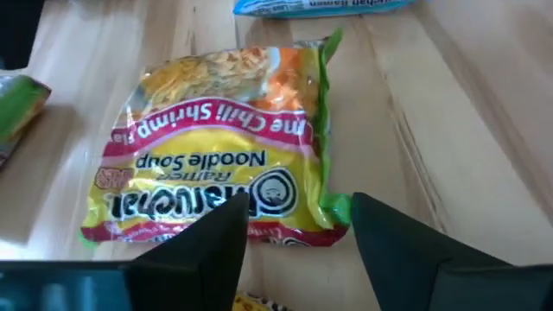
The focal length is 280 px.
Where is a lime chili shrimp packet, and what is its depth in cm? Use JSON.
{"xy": [216, 148], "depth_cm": 13.1}
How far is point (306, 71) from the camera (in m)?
0.14
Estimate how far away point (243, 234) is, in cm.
9.1
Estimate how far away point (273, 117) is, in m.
0.13
